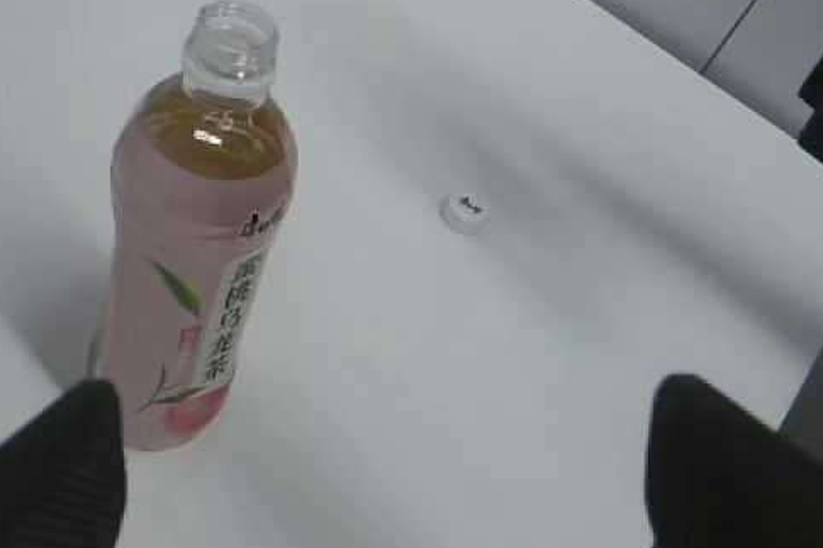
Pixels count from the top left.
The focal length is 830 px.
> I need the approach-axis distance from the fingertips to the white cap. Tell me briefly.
About 405 mm.
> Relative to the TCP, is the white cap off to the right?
Yes
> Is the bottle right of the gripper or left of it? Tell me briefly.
It's left for the bottle.
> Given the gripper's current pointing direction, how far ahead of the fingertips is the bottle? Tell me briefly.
153 mm in the pointing direction.
